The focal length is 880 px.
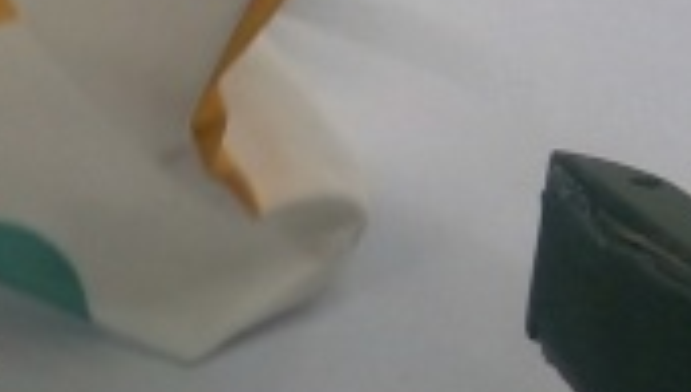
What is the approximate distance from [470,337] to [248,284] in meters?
0.06

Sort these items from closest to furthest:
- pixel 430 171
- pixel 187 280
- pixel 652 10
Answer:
pixel 187 280
pixel 430 171
pixel 652 10

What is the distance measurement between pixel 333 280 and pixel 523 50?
105mm

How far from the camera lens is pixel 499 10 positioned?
29.5 cm

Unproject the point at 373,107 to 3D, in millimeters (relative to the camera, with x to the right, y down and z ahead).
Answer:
(7, -26, 263)

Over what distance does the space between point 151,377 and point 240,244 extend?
0.04m

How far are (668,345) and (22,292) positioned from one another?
16.7 centimetres

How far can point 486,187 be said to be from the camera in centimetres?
24.8

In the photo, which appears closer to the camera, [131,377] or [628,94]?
[131,377]

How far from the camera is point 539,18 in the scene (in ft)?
0.96

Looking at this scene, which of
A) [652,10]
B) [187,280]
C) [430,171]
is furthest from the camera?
[652,10]

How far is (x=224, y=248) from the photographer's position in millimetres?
198

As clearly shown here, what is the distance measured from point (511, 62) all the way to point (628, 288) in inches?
7.72

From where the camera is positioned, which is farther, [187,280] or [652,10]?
[652,10]

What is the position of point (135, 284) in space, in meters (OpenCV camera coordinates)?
(-0.049, 0.021, 0.200)

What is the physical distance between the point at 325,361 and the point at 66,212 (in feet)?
0.23

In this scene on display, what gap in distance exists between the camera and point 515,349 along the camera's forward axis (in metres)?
0.22

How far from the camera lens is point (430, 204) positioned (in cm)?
24.2

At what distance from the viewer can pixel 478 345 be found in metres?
0.22

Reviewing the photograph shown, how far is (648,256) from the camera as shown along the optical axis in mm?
88

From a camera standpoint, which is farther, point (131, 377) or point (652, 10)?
point (652, 10)

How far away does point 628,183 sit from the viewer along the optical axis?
0.10 metres

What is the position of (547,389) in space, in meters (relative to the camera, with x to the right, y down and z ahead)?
(0.044, 0.044, 0.213)
